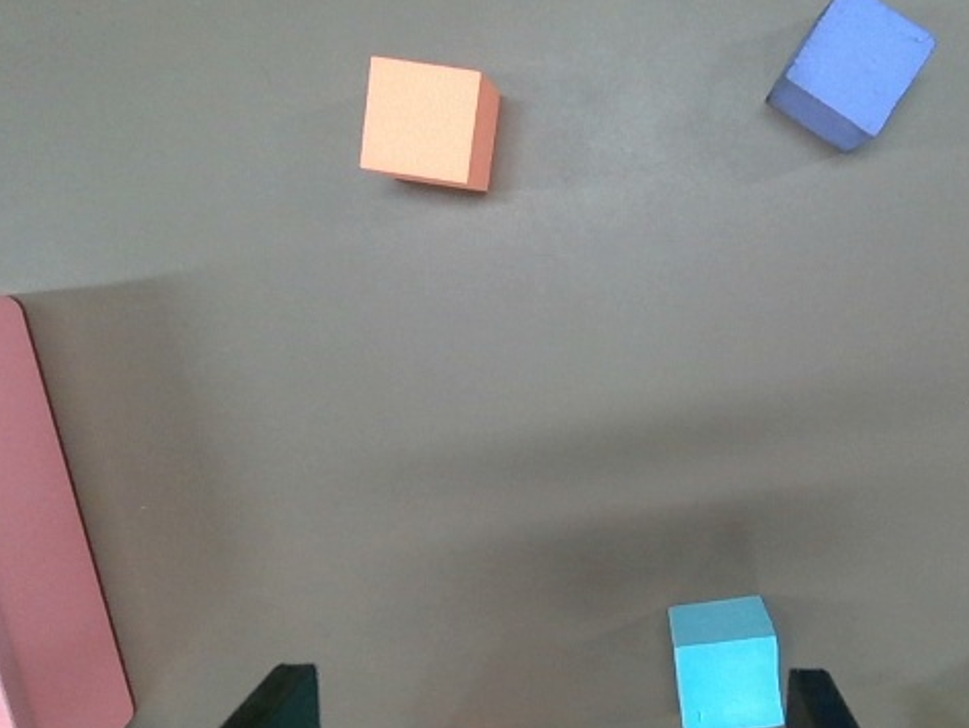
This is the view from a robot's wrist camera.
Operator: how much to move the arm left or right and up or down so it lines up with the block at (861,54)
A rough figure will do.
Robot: Approximately 14 cm right and 21 cm up.
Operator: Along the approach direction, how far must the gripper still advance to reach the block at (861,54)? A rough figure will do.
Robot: About 27 cm along the axis.
